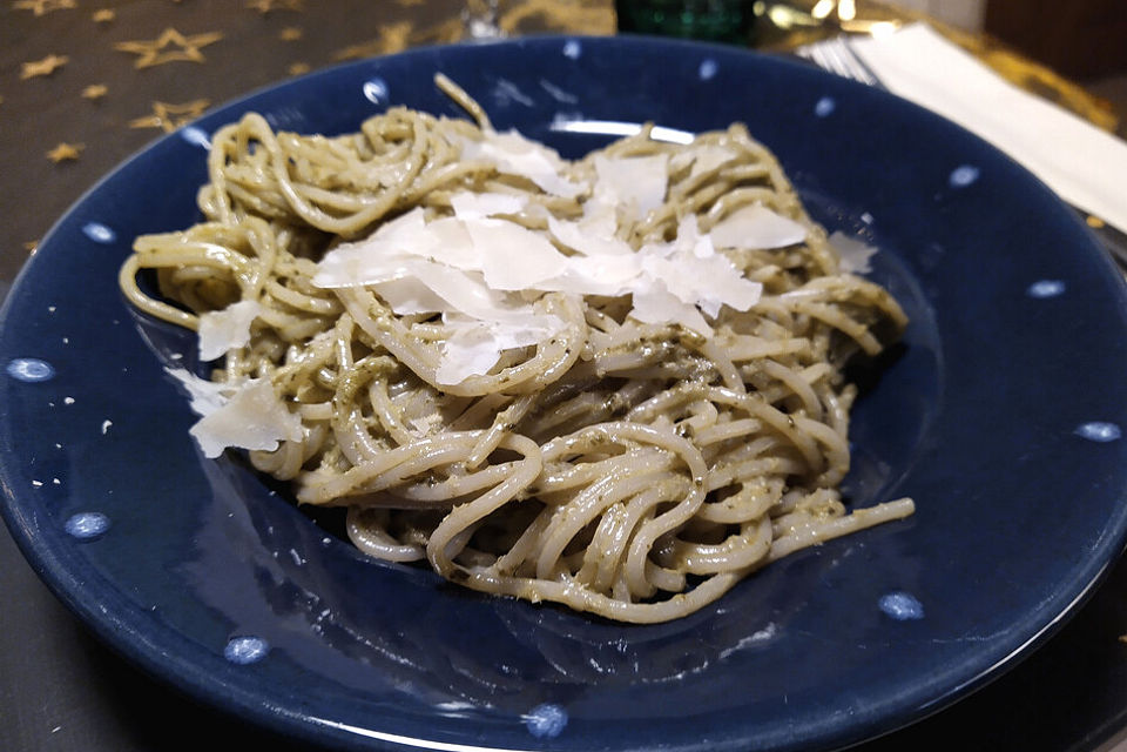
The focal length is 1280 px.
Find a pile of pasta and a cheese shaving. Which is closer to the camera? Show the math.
Pile of pasta: at (526, 349), depth ≈ 25.5 cm
Cheese shaving: at (757, 229), depth ≈ 29.0 cm
Comparison: 25.5 < 29.0
Closer to the camera: pile of pasta
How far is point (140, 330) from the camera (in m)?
0.27
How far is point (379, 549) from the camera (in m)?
0.25
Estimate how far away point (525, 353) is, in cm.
25.5
